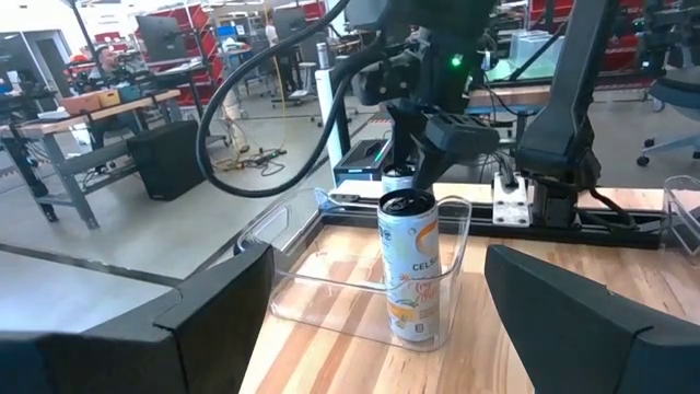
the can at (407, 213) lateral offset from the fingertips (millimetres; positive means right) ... 39
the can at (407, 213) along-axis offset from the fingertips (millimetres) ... 204
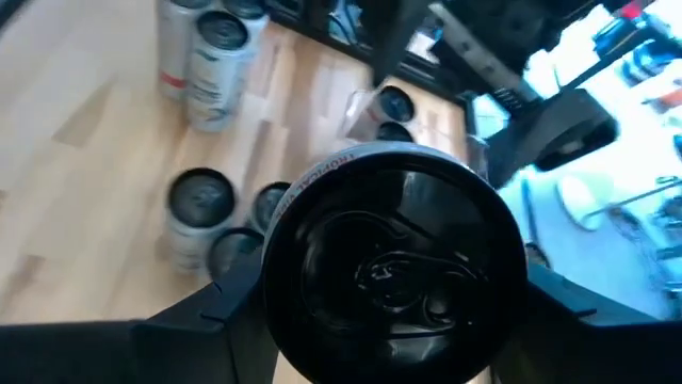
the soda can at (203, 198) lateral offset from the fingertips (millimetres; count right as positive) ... -129
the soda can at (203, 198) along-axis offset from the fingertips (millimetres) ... 163
